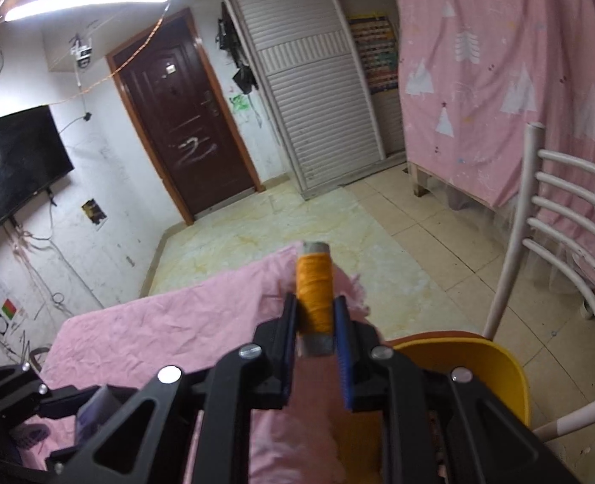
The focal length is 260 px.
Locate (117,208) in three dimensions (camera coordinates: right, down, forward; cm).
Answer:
(-153.4, -28.1, 182.9)

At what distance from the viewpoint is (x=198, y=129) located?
86.15 inches

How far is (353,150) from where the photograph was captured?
6.421ft

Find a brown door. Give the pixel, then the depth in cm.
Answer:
(186, 114), 208.8 cm

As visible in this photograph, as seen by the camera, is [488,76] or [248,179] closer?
[488,76]

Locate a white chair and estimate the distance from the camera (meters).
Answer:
[528,179], 0.247 meters

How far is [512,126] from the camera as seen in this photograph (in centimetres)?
69.8

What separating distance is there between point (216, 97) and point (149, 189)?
111.7cm

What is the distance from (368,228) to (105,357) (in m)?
1.473

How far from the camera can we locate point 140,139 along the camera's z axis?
2025 mm

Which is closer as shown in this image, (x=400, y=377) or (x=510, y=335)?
(x=400, y=377)

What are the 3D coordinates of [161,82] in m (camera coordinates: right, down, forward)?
(-1.290, -1.472, 1.860)

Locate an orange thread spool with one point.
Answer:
[312, 290]

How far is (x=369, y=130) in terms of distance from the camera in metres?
1.893

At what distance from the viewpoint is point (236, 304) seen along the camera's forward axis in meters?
0.271

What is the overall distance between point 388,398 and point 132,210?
257.3 centimetres

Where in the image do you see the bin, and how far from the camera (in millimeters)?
(475, 356), 250 millimeters

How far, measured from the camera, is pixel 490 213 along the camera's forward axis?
100.2cm

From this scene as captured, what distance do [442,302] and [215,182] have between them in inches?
89.24

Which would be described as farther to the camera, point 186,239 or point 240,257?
point 186,239

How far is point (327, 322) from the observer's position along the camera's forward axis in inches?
4.37
